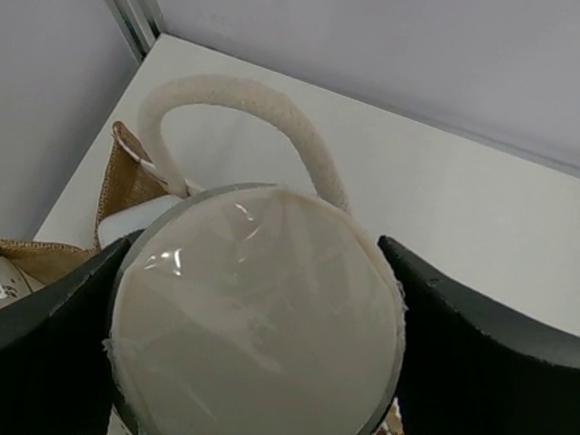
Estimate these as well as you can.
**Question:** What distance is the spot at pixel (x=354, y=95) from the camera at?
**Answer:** 47.7 cm

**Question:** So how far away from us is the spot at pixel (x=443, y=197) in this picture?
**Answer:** 42.7 cm

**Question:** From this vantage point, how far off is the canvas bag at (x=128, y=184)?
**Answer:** 27.3 cm

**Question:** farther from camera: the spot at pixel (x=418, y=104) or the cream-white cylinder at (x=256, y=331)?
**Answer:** the spot at pixel (x=418, y=104)

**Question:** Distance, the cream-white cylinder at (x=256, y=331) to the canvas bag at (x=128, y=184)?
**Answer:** 20.0 cm

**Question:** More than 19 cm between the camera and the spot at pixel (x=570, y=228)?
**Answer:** yes

